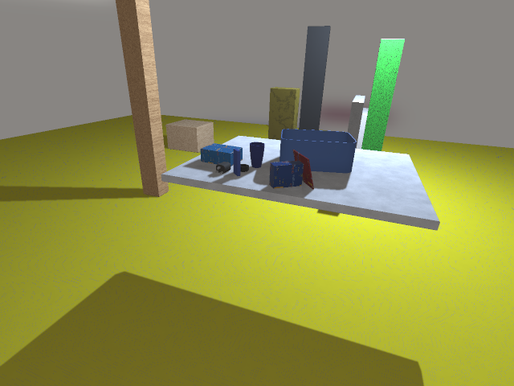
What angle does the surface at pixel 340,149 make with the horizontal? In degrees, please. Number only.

90

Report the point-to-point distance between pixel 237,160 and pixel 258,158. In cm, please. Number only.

12.7

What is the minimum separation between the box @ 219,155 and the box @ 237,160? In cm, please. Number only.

7.6

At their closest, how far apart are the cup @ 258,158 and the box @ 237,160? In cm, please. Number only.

8.5

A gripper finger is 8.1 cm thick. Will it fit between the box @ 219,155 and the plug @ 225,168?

Nope

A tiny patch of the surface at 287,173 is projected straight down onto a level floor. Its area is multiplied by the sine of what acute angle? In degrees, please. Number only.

0

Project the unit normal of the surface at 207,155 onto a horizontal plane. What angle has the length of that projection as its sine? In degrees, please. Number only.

90

